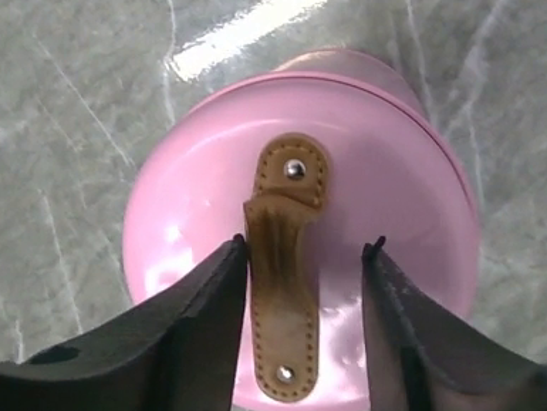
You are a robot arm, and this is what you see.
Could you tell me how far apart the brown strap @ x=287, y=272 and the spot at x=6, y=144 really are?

distance from the brown strap @ x=287, y=272 to the spot at x=6, y=144 is roughly 26.2 cm

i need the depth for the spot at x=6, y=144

The spot at x=6, y=144 has a depth from the camera of 34.6 cm.

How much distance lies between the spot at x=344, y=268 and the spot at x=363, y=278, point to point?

Going straight from the spot at x=344, y=268 to the spot at x=363, y=278 covers 1.7 cm.

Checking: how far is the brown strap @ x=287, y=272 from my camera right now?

From where the picture was taken, the brown strap @ x=287, y=272 is about 14.9 cm away.

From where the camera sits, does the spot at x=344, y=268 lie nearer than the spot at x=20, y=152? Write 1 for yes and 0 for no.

1

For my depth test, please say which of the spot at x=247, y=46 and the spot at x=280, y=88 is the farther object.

Measured from the camera, the farther of the spot at x=247, y=46 and the spot at x=280, y=88 is the spot at x=247, y=46.

